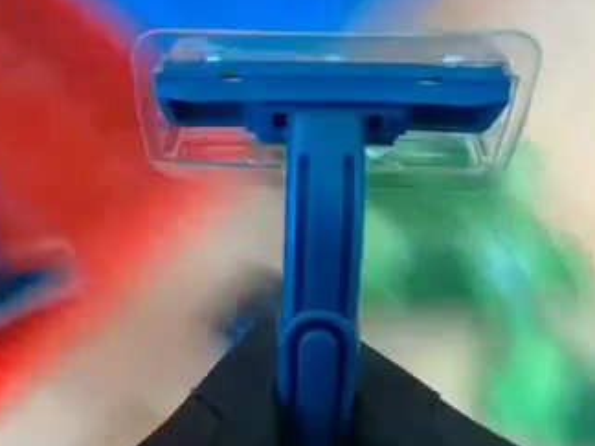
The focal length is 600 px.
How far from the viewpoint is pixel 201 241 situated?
23.2 centimetres

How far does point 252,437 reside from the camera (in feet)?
0.208

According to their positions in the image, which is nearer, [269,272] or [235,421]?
[235,421]

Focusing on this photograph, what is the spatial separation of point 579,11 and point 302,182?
0.986 ft

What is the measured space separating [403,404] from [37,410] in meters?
0.173

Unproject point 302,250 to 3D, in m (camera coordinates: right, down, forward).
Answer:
(0.000, 0.004, 0.077)

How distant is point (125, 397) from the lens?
21.4cm

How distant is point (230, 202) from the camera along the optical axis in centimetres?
23.7

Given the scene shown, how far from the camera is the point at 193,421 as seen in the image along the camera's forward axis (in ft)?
0.218

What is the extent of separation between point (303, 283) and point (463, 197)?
203 millimetres

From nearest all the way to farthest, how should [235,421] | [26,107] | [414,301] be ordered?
1. [235,421]
2. [26,107]
3. [414,301]

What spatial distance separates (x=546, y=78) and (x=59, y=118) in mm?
231

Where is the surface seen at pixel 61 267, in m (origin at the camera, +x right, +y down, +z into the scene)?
(-0.083, 0.016, 0.202)

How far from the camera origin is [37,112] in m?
0.206

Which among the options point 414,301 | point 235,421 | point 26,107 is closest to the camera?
point 235,421

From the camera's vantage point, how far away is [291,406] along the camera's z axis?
7.2cm

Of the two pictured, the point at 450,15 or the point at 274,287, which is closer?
the point at 274,287

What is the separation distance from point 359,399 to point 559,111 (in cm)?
27.1

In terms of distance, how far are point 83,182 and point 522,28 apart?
225 mm

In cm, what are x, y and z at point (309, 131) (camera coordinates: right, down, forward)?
(0.1, -1.2, 7.9)

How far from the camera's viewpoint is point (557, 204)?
0.295m

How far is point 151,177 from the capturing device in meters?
0.219
